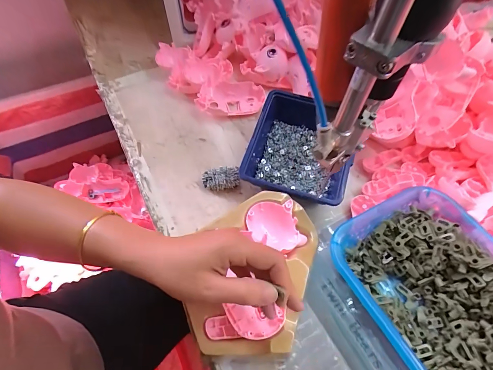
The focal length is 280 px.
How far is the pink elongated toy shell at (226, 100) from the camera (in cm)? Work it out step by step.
Endpoints: (195, 98), (265, 98)
Actual span ≈ 12.9 cm
Apparent span = 265 − 195 = 70 px
Depth = focal length × actual span ÷ apparent span = 280 × 12.9 ÷ 70 = 51.6 cm
